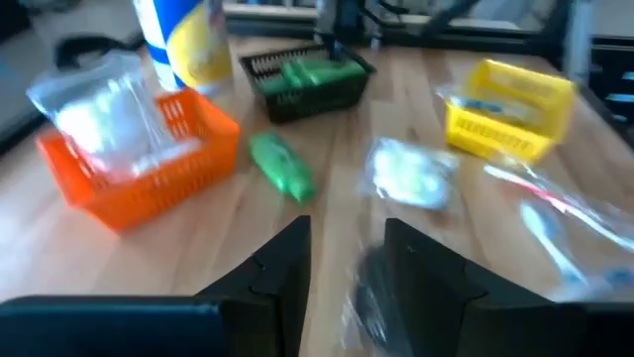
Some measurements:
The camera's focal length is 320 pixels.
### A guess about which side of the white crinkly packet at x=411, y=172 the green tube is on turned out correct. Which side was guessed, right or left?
left

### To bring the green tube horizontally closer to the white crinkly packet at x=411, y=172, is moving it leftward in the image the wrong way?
yes

